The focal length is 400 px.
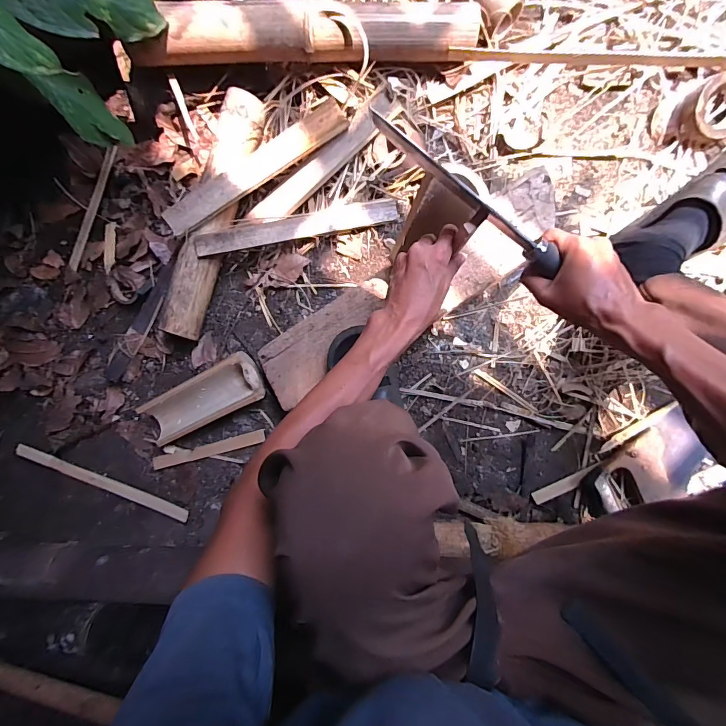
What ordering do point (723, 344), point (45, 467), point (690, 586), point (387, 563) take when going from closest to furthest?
point (387, 563) < point (690, 586) < point (723, 344) < point (45, 467)

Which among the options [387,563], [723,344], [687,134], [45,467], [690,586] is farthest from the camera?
[45,467]

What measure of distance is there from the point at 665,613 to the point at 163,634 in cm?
44.1

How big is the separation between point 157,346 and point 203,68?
1.619 ft

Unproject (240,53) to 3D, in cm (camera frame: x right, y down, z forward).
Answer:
(-20.2, -51.2, 66.3)

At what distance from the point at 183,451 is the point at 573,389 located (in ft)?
2.324

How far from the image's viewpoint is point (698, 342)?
1.074 feet

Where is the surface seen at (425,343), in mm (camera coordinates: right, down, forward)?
(109, -34, 700)

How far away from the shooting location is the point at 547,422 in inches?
26.69

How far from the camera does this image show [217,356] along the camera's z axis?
754 millimetres

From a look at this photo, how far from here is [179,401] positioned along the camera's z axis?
0.746 m

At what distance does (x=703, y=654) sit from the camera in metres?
0.357

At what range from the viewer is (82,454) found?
0.807m

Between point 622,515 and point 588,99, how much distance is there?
2.117 feet

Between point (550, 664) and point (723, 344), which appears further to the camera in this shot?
point (723, 344)

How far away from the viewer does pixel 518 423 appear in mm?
689

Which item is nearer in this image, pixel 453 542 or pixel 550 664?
pixel 550 664

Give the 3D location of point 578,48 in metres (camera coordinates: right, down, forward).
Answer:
(0.349, -0.510, 0.650)

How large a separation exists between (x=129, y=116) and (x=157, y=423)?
2.013ft

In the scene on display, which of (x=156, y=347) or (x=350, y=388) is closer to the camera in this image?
(x=350, y=388)

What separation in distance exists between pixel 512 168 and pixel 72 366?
924mm

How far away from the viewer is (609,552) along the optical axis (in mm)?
411

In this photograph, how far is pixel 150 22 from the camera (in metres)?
0.594
